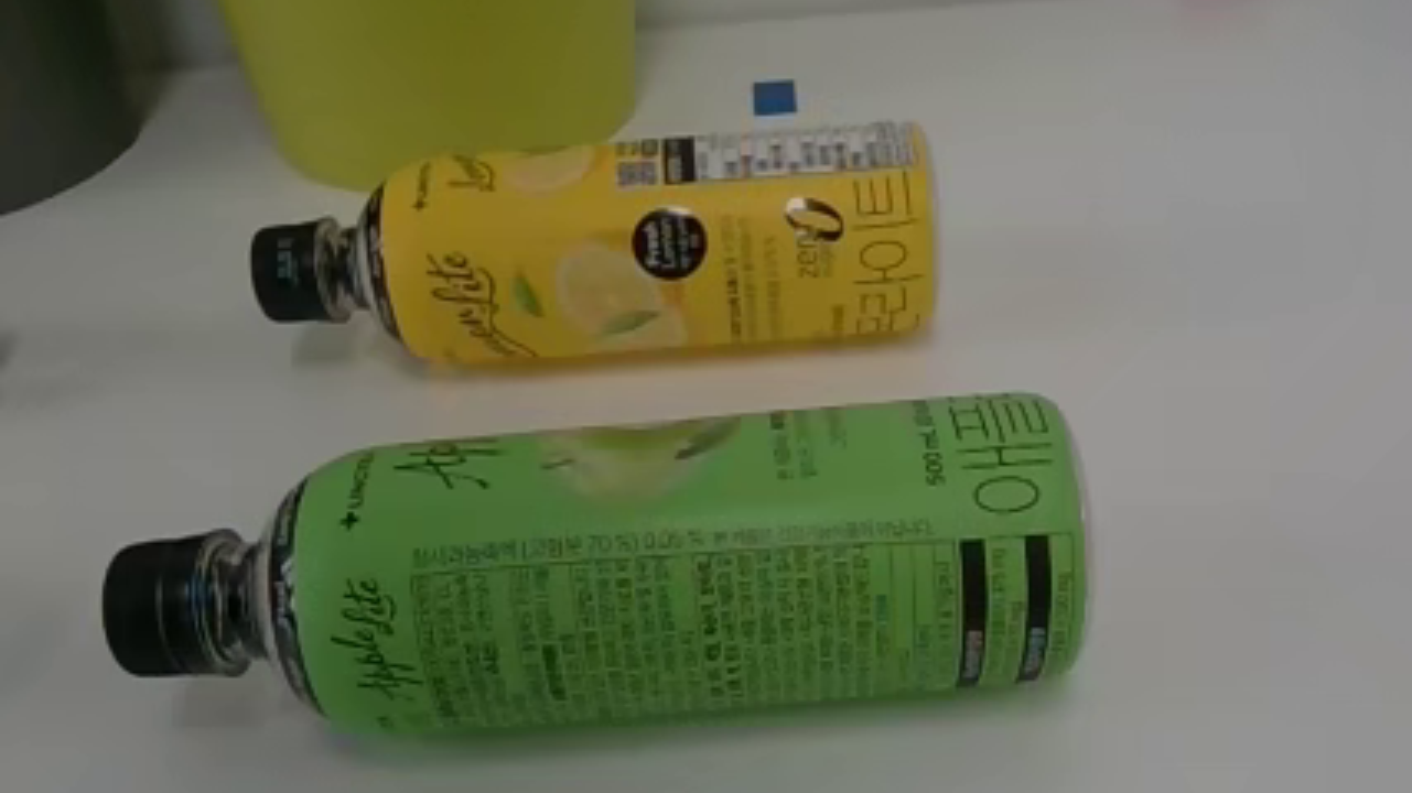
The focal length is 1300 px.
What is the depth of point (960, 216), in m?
0.477
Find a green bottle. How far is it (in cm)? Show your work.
Pixel: (911, 550)
Edges: (103, 618), (1082, 533)
Size in the image = sqrt((1082 - 103)^2 + (618 - 533)^2) = 983 px
Real size: about 20.2 cm
Distance from the camera = focal length * real size / size in the image = 1300 * 20.2 / 983 = 26.7 cm
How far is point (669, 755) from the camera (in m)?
0.285
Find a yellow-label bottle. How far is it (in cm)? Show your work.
Pixel: (818, 232)
Edges: (256, 278), (932, 224)
Size in the image = sqrt((932 - 256)^2 + (278 - 224)^2) = 678 px
Real size: about 20.2 cm
Distance from the camera = focal length * real size / size in the image = 1300 * 20.2 / 678 = 38.7 cm
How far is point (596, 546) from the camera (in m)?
0.254
